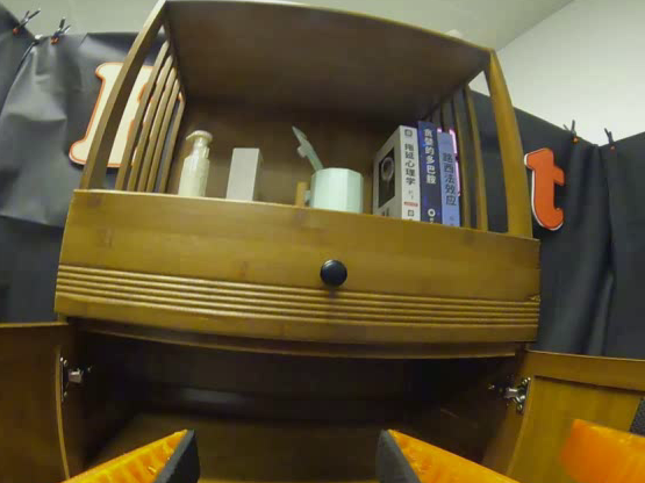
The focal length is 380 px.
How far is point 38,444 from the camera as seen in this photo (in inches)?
8.27

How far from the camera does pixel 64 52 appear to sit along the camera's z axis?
701mm

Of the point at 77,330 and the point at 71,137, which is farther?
the point at 71,137

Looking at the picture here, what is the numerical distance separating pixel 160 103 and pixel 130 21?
44.79 inches

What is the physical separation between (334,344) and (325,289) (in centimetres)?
6.1

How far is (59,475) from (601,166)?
1.40 metres

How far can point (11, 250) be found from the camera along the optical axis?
1.928 ft

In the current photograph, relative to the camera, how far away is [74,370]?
0.30 meters

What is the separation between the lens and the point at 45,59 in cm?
66.9

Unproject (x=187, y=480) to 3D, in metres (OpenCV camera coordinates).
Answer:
(-0.052, 0.108, 0.112)

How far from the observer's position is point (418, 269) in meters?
0.36

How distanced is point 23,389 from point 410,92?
0.78 metres

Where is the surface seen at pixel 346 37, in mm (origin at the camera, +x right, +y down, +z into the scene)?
(47, -376, 519)

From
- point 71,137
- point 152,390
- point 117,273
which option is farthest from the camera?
point 71,137

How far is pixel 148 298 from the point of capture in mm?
302

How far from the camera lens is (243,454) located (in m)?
0.43

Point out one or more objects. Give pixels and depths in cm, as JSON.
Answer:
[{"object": "bottle", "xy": [194, 164], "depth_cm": 58.8}, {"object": "shoe cabinet", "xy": [298, 279], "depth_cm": 33.1}, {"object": "cup", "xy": [337, 189], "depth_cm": 52.4}]

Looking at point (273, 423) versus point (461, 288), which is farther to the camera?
point (273, 423)
